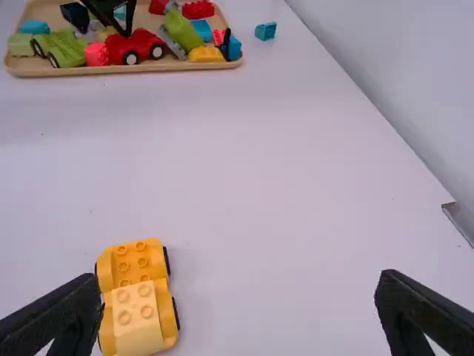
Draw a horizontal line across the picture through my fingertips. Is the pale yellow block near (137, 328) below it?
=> yes
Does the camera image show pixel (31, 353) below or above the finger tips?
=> below
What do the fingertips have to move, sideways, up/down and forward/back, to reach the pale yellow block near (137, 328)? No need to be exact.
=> left 0.07 m, down 0.11 m, forward 0.07 m
